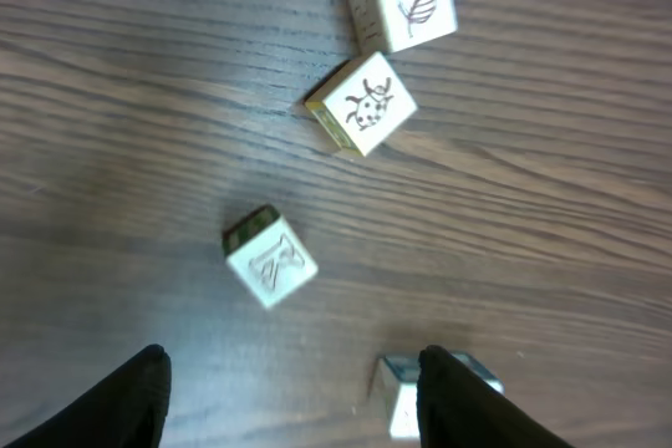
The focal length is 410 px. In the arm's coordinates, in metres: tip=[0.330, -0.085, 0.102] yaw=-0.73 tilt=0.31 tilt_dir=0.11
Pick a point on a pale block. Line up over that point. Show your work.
Pale block: pixel (398, 24)
Going straight down, the gripper lands at: (246, 264)
Error right in the image ≈ 0.060 m
Error up in the image ≈ 0.097 m
Image right, in the arm's axes = (cos(yaw), sin(yaw)) = (cos(-0.73), sin(-0.73)) = (0.745, -0.667)
Image up, in the arm's axes = (-sin(yaw), cos(yaw)) = (0.667, 0.745)
Move = error right * image right + error up * image up = 0.060 * (0.745, -0.667) + 0.097 * (0.667, 0.745) = (0.109, 0.032) m
New position = tip + move = (0.330, -0.085) + (0.109, 0.032) = (0.439, -0.053) m
Distance to move = sqrt(0.109^2 + 0.032^2) = 0.114 m
Lined up before the move (within 0.02 m)? 0.114 >= 0.02, so no
